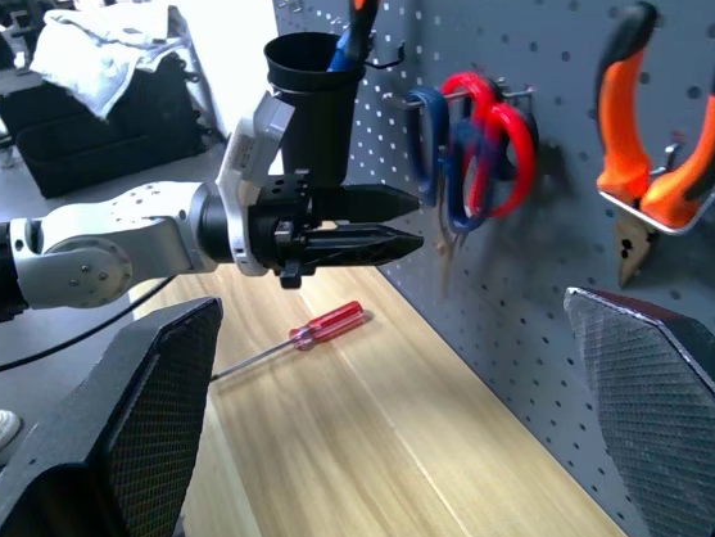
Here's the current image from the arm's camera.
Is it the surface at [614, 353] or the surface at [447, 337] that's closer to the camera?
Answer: surface at [614, 353]
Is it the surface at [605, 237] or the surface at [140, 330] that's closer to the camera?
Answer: surface at [140, 330]
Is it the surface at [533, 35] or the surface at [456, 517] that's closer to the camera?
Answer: surface at [533, 35]
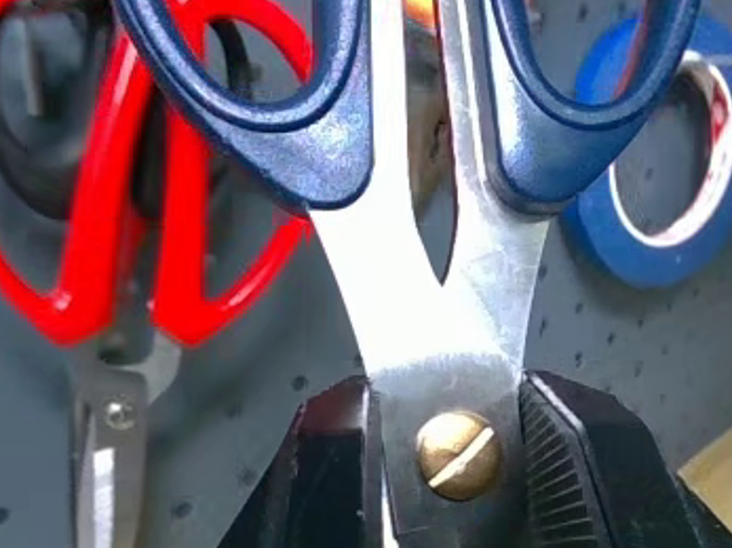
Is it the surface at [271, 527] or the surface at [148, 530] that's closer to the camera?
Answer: surface at [271, 527]
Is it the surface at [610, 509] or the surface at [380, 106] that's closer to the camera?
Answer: surface at [610, 509]
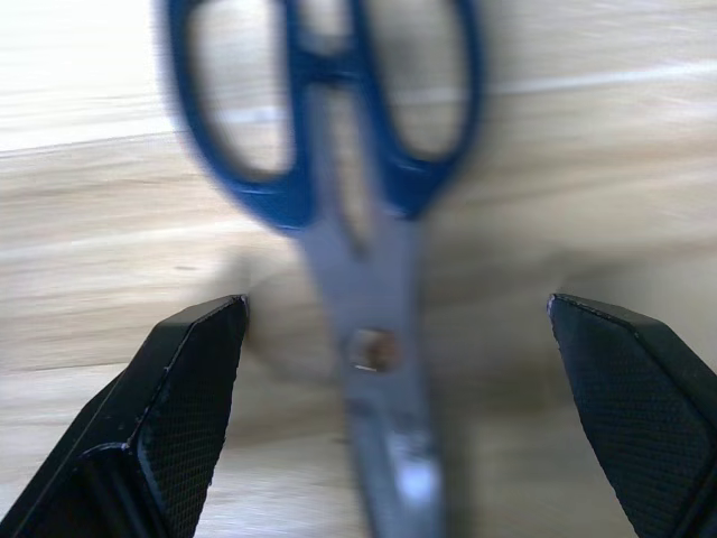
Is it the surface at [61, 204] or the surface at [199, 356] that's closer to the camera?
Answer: surface at [199, 356]
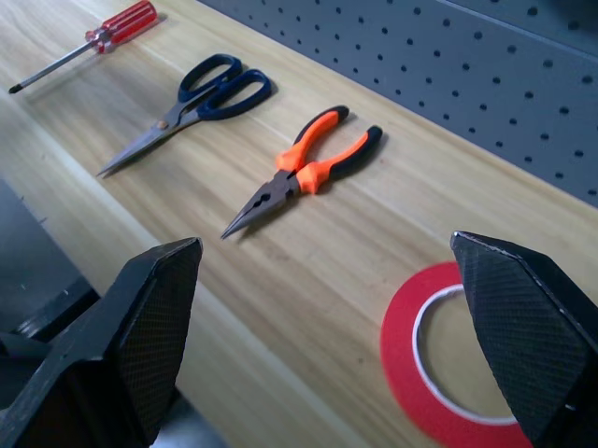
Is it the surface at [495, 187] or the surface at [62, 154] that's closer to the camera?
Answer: surface at [495, 187]
